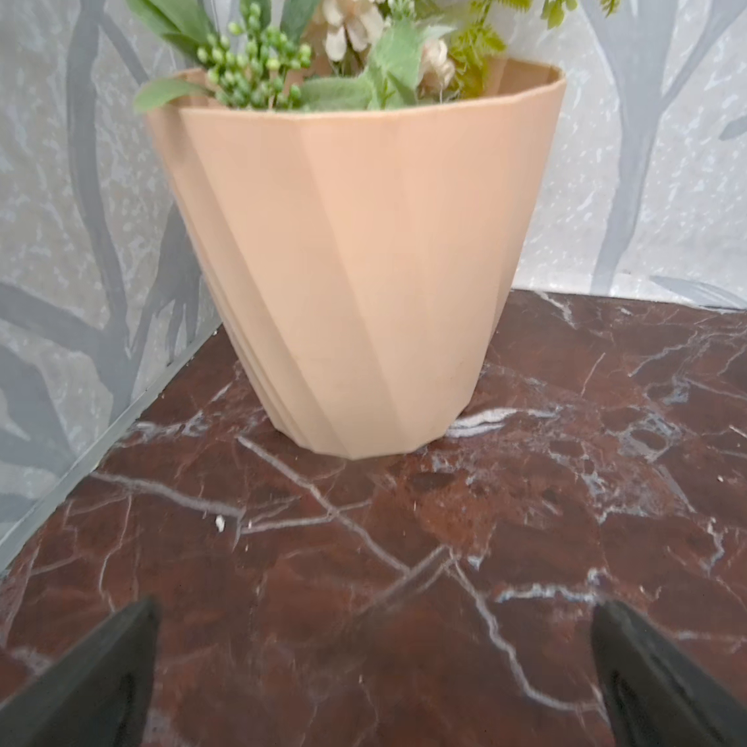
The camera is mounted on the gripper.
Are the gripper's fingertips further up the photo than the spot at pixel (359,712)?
Yes.
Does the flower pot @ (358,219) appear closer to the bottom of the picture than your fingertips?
No.
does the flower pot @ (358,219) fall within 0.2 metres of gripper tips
Yes.
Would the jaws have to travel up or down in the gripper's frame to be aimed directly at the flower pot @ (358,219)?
Up.
